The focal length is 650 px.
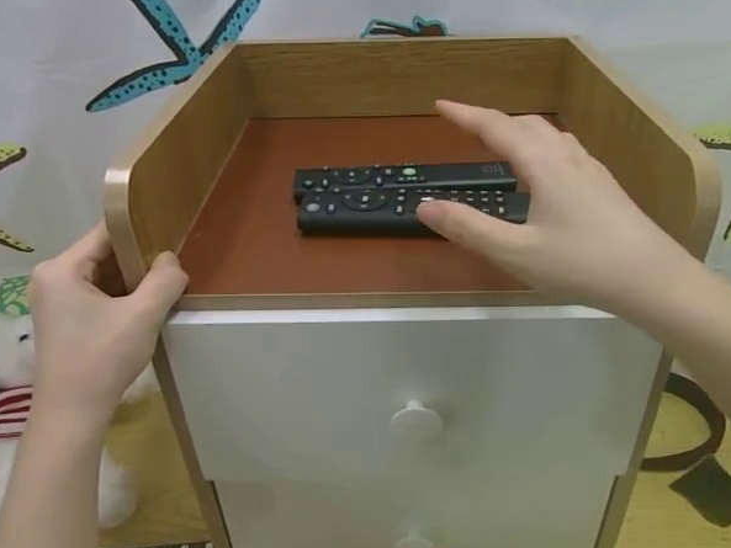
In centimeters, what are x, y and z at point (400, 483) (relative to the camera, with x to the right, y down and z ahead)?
(2.4, 15.4, 44.4)

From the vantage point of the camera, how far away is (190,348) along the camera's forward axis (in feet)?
1.188

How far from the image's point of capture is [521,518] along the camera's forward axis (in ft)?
1.553

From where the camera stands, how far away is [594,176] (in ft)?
0.858

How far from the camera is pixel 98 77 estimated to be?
1.960ft

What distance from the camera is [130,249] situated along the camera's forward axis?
33.5 centimetres

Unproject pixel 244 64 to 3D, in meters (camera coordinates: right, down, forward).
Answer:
(-0.103, -0.198, 0.552)

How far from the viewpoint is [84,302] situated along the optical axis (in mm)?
324

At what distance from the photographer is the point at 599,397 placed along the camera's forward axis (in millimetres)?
388

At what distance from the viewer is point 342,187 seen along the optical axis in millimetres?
424

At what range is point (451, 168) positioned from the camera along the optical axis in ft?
1.476

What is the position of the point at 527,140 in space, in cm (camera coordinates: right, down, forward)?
(7.0, -6.4, 27.8)
